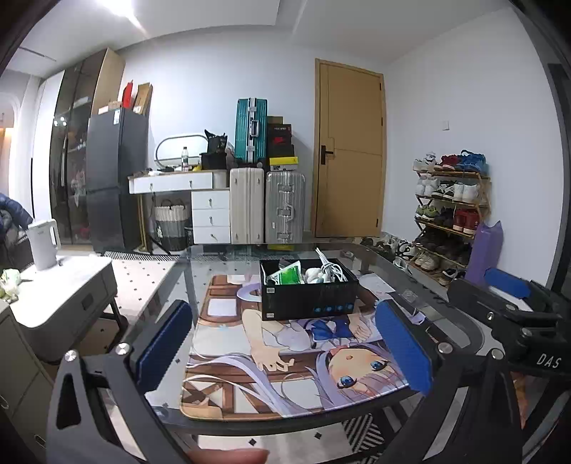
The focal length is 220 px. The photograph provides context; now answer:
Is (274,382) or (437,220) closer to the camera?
(274,382)

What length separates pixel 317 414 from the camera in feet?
0.622

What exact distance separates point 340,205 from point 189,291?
89.07 inches

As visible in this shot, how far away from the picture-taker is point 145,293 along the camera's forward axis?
1152 millimetres

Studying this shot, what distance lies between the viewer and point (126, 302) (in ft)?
3.364

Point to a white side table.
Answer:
(61, 286)

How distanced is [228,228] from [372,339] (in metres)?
1.730

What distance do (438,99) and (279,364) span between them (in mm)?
2358

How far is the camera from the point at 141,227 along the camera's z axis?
1883 millimetres

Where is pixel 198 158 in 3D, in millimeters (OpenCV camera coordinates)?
(-800, -743, 1863)

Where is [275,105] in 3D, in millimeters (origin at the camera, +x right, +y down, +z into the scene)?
(-93, -1430, 2076)

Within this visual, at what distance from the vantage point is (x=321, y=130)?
2.214 meters

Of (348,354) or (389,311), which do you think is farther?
(348,354)

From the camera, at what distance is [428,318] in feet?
1.165

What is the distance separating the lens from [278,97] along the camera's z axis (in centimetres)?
205.2

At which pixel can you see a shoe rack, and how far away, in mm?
(450, 214), 1339 mm

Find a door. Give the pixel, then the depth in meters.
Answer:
(348,150), 2.314 meters

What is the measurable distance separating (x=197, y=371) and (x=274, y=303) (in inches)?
6.84

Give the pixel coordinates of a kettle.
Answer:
(45,245)

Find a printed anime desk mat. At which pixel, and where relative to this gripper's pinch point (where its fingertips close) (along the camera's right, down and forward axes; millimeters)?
[286,364], offset (3, 144, 140)

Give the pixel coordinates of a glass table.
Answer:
[460, 321]

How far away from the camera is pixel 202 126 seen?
2.027 metres

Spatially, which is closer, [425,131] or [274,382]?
[274,382]
